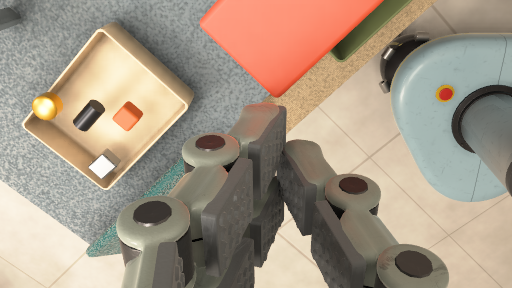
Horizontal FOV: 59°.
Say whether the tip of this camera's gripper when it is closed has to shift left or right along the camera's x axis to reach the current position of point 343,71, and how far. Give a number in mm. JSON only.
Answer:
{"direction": "right", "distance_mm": 119}

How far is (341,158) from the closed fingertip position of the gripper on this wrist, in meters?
1.448

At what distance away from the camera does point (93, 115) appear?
1.819 ft

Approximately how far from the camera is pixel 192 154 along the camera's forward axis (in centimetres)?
11.3

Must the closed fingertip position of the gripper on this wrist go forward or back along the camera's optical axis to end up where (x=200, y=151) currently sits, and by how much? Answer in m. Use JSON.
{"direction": "back", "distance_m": 0.031}

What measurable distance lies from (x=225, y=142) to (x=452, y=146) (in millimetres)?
1248

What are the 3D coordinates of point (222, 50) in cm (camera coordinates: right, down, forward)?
(-4.3, -12.0, 58.3)

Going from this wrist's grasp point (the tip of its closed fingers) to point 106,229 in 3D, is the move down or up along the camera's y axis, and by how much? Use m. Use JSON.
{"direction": "down", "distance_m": 0.116}

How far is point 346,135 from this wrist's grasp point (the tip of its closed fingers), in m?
1.413

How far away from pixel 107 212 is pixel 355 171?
3.455 feet

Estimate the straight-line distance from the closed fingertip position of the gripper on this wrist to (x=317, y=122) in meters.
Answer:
1.383

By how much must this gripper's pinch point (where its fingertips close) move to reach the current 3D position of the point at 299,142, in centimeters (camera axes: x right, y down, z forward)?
(0.6, -1.0, -0.3)

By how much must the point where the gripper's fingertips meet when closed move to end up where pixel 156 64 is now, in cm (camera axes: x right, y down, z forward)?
(-13.4, -11.1, 42.8)

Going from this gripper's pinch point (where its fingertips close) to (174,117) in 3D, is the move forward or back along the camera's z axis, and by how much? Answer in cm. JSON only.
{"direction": "forward", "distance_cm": 44.4}

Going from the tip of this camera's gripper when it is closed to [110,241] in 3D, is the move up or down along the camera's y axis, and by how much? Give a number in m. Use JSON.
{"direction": "down", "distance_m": 0.134}

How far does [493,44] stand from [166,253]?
1.228 meters

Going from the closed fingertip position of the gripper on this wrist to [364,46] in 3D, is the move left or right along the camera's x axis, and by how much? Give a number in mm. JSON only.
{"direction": "right", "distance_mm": 145}

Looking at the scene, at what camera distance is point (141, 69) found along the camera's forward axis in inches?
23.44

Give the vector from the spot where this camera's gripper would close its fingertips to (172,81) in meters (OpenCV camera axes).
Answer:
(-0.114, -0.089, 0.430)

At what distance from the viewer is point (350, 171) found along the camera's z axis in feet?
5.196
